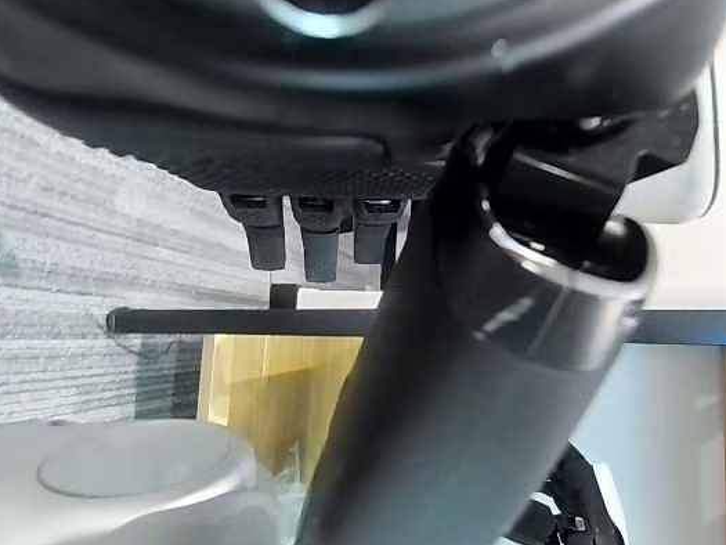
**Question:** Depth estimate for pixel 472,338, please. I need it in cm. No need to be exact.
**Answer:** 6

**Question:** If I drew a straight line from pixel 231,386 to pixel 472,338, how long would it be (cm)? No need to be exact.
**Answer:** 46

**Question:** distance from camera to pixel 711,418 (cm)? No need to be exact.
**Answer:** 46

**Question:** Camera distance of pixel 535,202 (cm)? No need to be exact.
**Answer:** 6

**Question:** depth of pixel 224,382
I need it in cm. No need to be exact.
**Answer:** 47

**Question:** Say which is nearer to the lens: pixel 343,38 or pixel 231,386.
**Answer:** pixel 343,38

**Question:** Can you measure pixel 224,382 to pixel 535,202 (cm)? No need to be exact.
**Answer:** 46

**Question:** Determine whether pixel 26,443 is located at a distance greater than 8 centimetres from the camera. Reply YES or NO.
**Answer:** YES

